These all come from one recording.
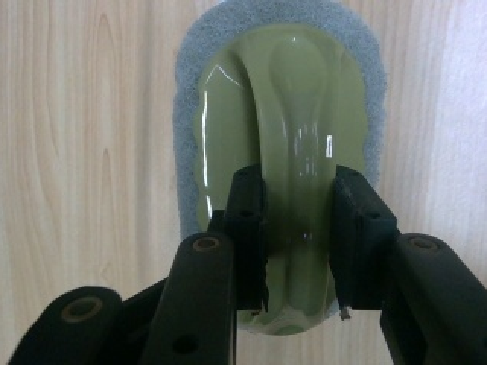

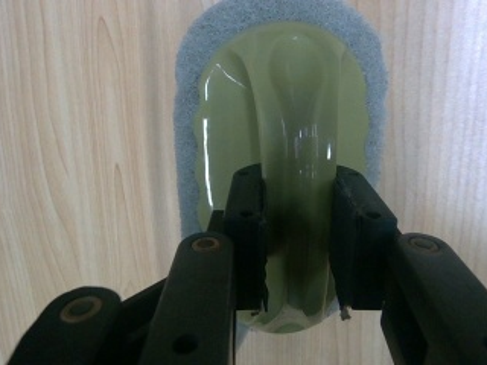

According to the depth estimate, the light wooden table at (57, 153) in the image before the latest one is 10.9 inches from the camera.
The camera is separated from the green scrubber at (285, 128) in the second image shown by 3.7 inches.
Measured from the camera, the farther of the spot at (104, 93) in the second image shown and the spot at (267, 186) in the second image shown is the spot at (104, 93) in the second image shown.
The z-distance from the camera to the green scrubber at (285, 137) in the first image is 3.7 inches.
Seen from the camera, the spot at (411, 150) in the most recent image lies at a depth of 7.0 inches.
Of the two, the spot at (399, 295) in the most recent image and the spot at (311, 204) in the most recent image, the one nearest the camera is the spot at (399, 295) in the most recent image.
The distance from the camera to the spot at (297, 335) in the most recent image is 8.9 inches.
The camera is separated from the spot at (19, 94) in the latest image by 10.3 inches.
